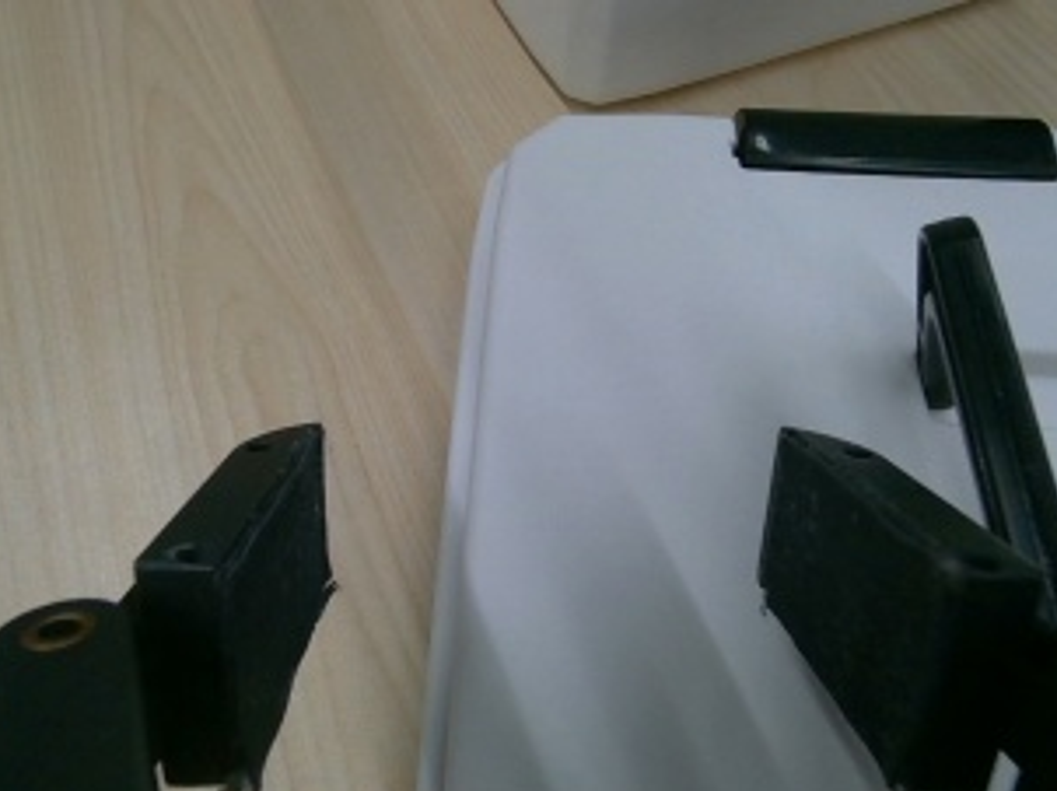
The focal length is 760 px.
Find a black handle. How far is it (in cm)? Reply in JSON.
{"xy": [992, 404], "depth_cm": 10.2}
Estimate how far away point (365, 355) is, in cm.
17.9
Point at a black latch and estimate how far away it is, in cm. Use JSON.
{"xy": [890, 145], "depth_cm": 16.4}
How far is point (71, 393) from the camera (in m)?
0.18
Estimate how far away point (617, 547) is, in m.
0.13
